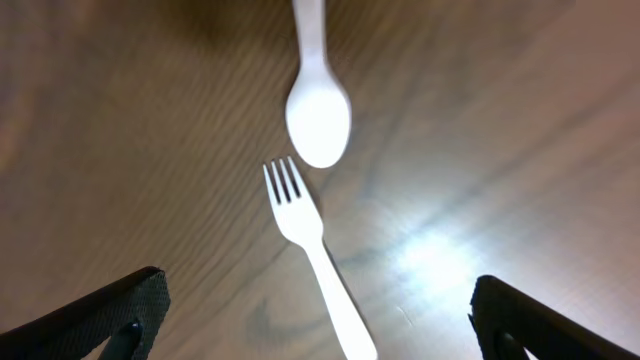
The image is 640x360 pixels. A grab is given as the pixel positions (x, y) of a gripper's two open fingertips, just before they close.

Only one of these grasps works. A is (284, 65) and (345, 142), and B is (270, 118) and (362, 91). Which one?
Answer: B

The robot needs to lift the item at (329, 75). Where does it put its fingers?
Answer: [[269, 111], [368, 108]]

